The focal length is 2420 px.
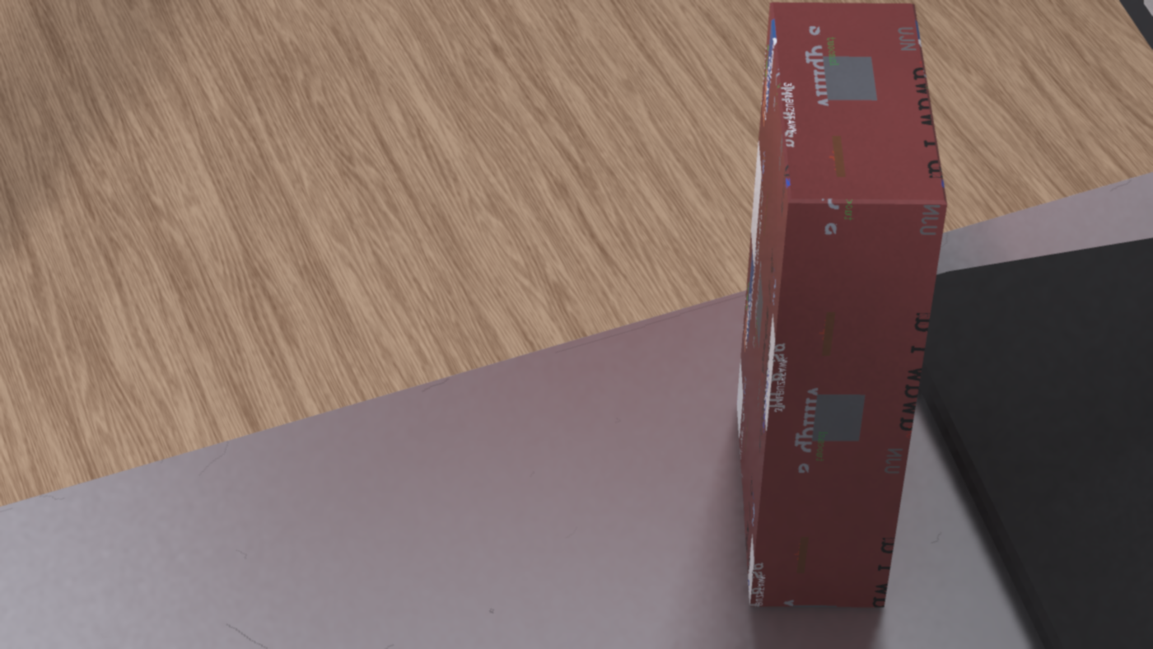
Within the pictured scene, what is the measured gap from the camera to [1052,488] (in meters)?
0.756

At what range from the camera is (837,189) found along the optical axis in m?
0.622

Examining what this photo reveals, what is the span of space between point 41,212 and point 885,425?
1334mm

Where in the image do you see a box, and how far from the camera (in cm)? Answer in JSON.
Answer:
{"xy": [836, 299], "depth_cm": 64.3}

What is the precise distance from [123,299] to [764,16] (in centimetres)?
62.2

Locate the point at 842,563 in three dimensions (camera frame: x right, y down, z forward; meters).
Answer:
(0.079, 0.071, 0.719)

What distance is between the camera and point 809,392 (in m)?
0.668

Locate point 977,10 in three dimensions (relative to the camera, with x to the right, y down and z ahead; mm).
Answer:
(350, -274, 2107)

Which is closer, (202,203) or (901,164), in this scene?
(901,164)

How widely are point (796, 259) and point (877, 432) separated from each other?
72 mm

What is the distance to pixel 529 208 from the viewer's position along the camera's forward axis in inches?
75.36

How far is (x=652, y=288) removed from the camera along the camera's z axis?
6.069 feet

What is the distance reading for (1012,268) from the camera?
82.8 cm

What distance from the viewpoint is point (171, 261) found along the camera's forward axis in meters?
1.866

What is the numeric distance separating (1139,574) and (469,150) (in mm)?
1278

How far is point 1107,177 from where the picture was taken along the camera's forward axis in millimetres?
1949

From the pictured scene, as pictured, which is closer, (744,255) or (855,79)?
(855,79)

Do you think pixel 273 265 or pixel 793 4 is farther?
pixel 273 265
